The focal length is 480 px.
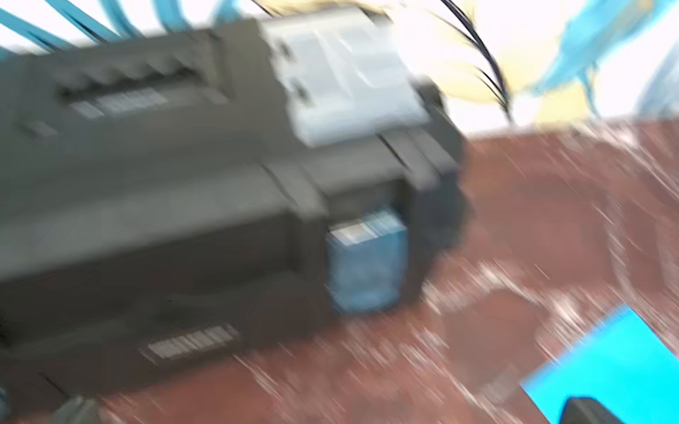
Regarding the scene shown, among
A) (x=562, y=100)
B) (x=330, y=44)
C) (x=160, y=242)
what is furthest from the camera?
(x=562, y=100)

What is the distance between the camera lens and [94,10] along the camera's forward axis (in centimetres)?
41.1

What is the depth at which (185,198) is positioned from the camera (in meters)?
0.259

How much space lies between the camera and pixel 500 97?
22.23 inches

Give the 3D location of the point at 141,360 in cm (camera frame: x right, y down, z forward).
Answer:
(-13.5, 9.3, 33.8)

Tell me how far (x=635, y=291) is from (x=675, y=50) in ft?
0.988

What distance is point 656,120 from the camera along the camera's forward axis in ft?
1.869

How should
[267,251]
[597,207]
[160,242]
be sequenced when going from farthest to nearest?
[597,207]
[267,251]
[160,242]

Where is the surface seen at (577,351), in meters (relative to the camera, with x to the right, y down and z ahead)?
(0.190, 0.102, 0.404)

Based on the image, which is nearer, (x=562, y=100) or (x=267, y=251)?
(x=267, y=251)

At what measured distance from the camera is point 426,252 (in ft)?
1.089

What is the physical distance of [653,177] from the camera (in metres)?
0.515

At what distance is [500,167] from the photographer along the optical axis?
1.706 feet

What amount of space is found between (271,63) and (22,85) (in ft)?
0.546

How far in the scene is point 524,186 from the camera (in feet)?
1.655

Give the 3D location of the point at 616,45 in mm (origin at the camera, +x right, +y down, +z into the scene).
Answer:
(316, -180, 535)

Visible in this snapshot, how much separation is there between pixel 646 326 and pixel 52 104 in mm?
481

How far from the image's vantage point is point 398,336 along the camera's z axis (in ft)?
1.337

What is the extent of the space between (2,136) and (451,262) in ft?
1.177

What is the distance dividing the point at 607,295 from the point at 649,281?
0.044m

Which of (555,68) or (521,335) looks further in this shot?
(555,68)

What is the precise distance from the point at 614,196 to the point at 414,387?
28.9 centimetres

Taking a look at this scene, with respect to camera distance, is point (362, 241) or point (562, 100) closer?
point (362, 241)
